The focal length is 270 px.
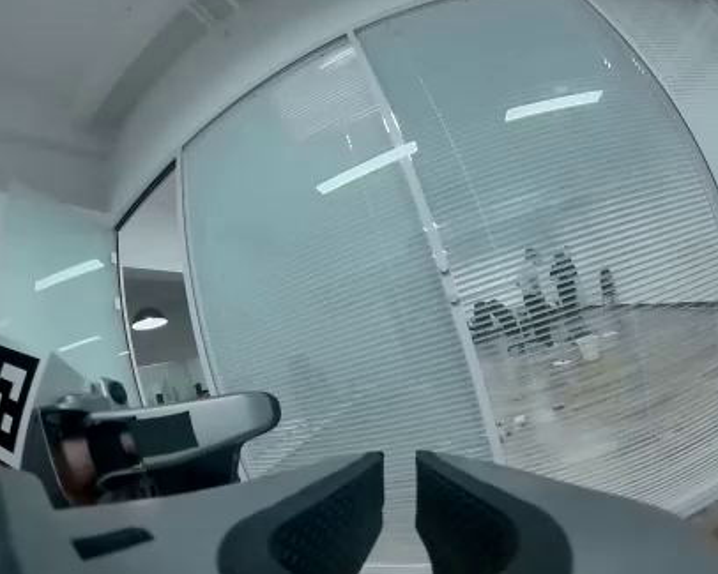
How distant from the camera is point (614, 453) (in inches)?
21.60

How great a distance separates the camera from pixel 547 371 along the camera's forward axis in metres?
0.691

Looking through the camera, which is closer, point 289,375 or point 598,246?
point 598,246

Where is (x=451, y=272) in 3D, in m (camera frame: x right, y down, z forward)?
(0.302, -0.051, 0.845)

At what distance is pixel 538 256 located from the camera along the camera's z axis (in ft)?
2.443

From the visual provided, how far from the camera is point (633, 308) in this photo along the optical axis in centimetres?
59.8

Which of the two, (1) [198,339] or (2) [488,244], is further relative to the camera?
(1) [198,339]

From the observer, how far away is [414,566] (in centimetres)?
77.1

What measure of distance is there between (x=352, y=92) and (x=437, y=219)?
70.8 centimetres

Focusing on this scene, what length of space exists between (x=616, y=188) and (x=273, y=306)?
1366 mm

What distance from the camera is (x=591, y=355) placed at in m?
0.639

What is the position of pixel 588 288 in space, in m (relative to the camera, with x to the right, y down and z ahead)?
(0.720, -0.017, 0.670)

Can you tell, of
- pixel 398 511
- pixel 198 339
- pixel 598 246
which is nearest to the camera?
pixel 598 246

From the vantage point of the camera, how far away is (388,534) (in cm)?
82.3

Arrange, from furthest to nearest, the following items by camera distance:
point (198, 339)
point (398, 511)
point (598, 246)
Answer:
point (198, 339), point (398, 511), point (598, 246)

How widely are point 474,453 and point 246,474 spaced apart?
1.105m

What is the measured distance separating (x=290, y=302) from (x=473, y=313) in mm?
695

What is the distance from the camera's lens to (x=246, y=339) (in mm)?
1149

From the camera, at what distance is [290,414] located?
1033mm

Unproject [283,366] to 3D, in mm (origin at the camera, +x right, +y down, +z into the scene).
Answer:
(-316, 322, 1064)

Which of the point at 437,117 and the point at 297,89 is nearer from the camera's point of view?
the point at 437,117

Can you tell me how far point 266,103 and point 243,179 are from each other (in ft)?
1.412

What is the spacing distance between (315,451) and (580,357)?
3.471 ft
